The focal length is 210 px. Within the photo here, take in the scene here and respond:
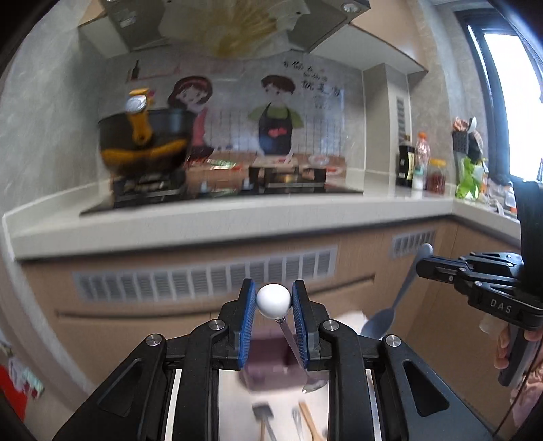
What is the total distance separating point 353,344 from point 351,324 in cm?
49.7

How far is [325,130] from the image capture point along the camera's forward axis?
0.935 m

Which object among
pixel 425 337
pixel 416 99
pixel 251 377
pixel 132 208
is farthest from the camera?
pixel 416 99

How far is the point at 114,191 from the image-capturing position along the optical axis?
16.86 inches

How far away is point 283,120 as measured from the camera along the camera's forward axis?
861 millimetres

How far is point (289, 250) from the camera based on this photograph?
0.407 metres

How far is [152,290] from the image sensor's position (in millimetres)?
340

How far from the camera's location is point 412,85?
0.756 metres

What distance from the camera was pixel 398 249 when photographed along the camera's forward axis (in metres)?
0.526

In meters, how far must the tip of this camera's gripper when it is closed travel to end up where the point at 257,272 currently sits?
0.274

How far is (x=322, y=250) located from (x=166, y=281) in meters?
0.321

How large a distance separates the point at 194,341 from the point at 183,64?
3.331 feet

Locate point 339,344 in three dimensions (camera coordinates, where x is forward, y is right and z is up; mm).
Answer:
(61, 23, -40)

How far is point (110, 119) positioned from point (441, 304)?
1.274 meters

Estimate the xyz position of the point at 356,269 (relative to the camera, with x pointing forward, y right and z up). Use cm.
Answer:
(48.7, 21.0, -10.1)

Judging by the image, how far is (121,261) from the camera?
1.001 ft

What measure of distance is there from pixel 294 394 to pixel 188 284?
0.296 m

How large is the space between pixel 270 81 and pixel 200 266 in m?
0.861

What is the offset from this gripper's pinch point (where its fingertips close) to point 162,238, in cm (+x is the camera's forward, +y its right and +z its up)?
(16.8, -17.5, 2.0)

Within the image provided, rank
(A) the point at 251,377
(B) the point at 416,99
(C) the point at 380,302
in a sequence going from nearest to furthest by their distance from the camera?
(A) the point at 251,377, (C) the point at 380,302, (B) the point at 416,99

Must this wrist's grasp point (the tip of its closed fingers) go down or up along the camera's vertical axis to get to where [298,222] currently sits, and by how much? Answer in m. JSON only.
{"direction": "up", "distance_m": 0.046}

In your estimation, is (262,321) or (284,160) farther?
(284,160)

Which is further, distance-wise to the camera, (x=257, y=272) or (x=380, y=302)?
(x=380, y=302)

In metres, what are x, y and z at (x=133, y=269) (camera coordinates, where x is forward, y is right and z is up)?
(0.317, -0.255, -0.073)

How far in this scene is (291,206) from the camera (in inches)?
13.94

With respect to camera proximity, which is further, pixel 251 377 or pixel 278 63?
pixel 278 63

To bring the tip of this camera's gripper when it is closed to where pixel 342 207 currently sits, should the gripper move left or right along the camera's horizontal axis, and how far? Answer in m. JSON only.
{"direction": "right", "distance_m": 0.137}
